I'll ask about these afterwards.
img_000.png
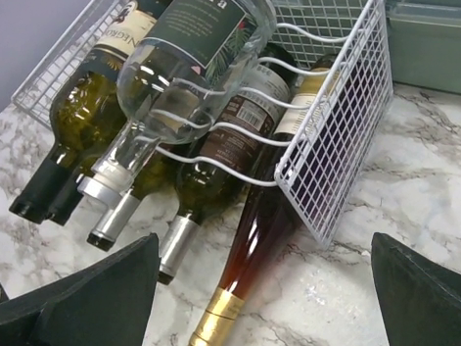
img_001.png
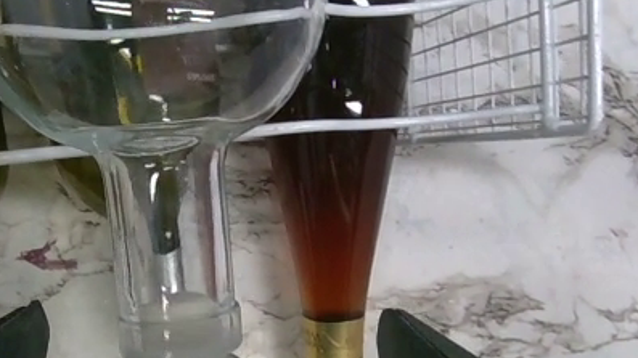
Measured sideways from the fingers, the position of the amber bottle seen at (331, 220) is 0.05 metres to the right.
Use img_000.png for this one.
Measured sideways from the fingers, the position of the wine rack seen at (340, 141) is 0.06 metres to the right.
